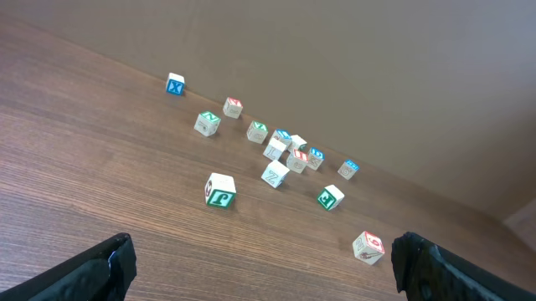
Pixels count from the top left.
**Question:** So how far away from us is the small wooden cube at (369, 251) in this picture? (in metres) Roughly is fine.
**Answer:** 0.38 metres

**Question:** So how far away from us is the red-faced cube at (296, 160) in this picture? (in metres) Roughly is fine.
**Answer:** 0.51 metres

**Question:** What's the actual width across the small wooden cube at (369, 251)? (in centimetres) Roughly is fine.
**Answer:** 4 centimetres

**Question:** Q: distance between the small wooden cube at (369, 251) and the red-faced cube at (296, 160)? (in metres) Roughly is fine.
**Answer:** 0.20 metres

